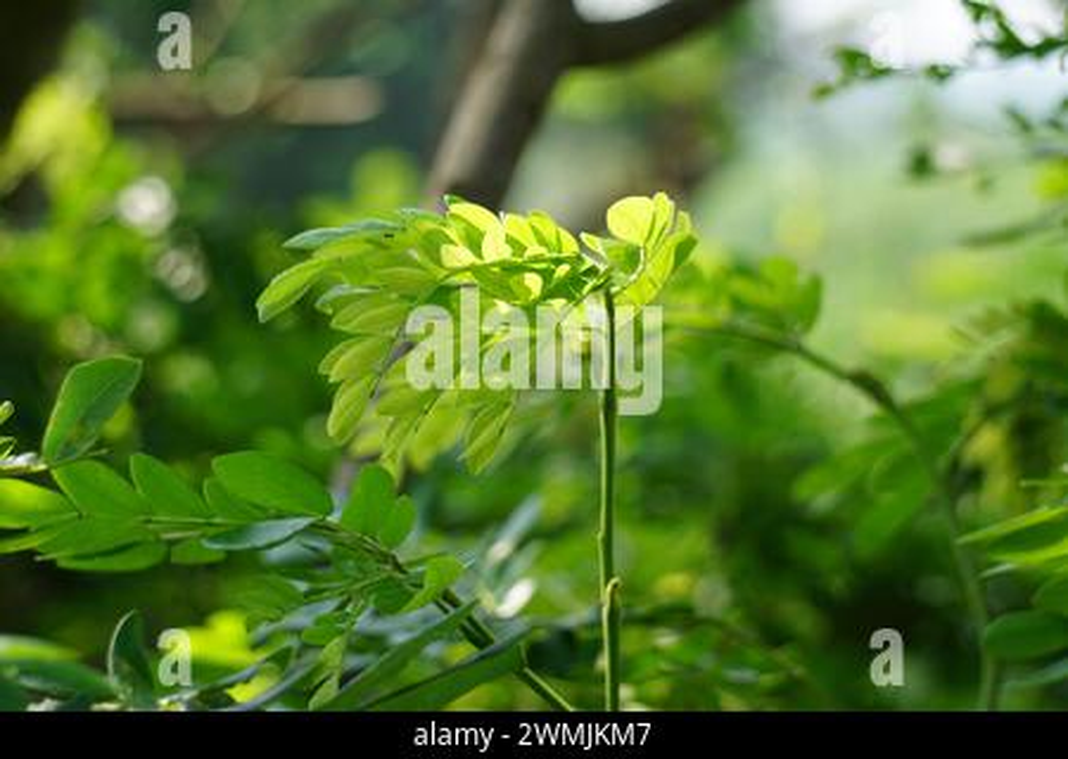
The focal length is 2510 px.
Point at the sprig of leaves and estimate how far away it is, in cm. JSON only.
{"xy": [437, 276], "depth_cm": 79.4}
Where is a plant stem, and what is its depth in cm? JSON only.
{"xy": [608, 522], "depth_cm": 79.9}
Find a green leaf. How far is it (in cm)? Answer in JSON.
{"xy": [456, 679], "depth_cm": 78.0}
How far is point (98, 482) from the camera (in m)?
0.80
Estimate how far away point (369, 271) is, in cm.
80.5
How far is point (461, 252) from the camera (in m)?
0.79
